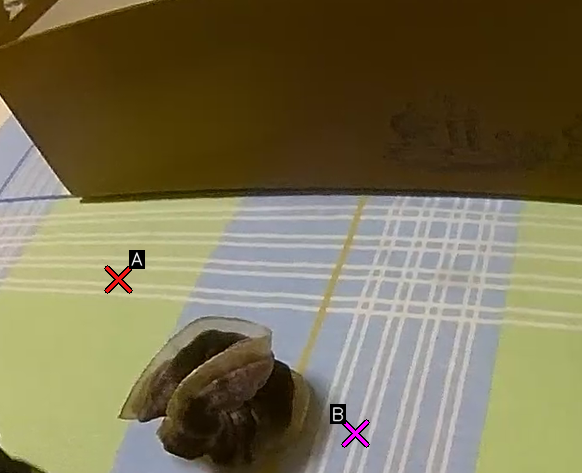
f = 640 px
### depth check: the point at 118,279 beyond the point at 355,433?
yes

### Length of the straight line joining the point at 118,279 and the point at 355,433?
approx. 17 centimetres

